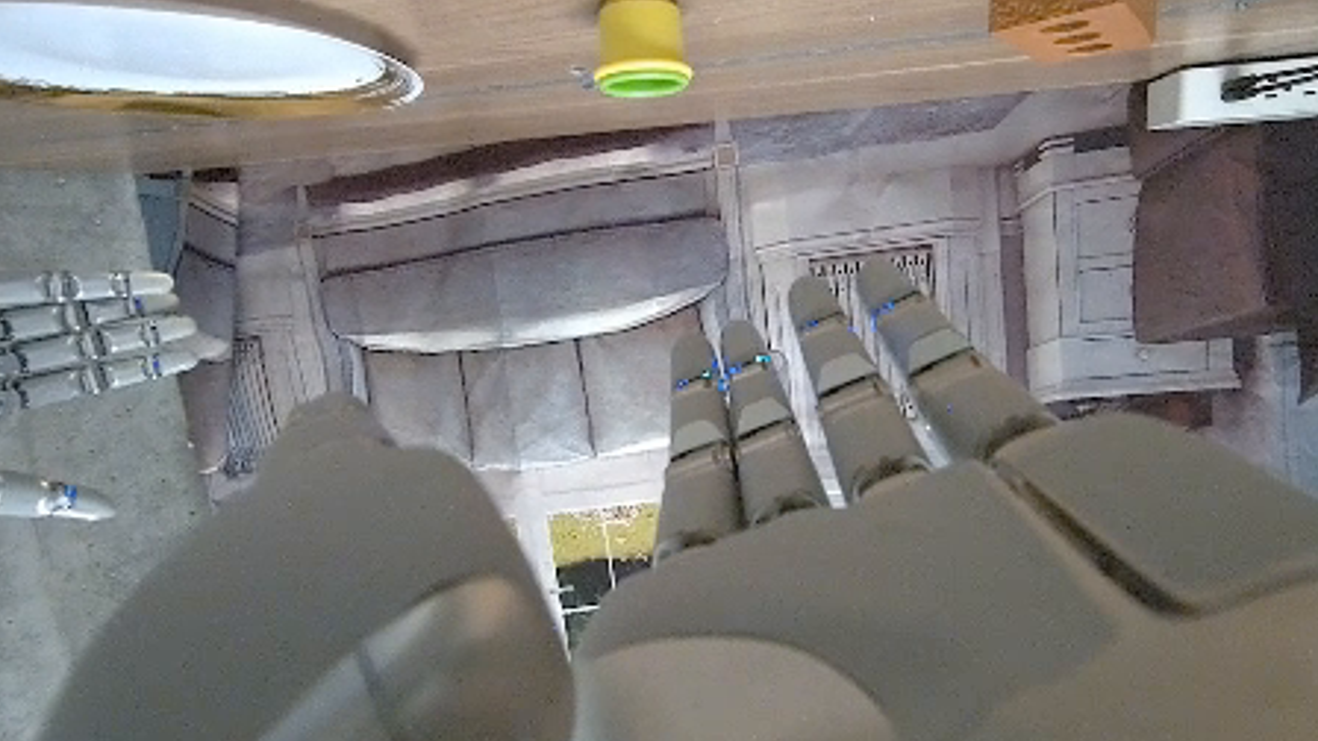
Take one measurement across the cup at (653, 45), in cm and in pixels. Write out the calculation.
Actual size ≈ 4.6 cm
Opposite edges: (598, 45), (684, 45)
Size in the image = 684 - 598 = 86 px
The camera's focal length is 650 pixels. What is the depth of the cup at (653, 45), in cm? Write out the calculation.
Depth = focal length * actual size / size in the image = 650 * 4.6 / 86 = 34.8 cm
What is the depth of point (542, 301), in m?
0.821
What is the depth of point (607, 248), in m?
0.805
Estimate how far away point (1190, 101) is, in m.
0.657
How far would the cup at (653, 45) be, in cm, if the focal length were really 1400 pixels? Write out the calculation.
Depth = focal length * actual size / size in the image = 1400 * 4.6 / 86 = 74.9 cm
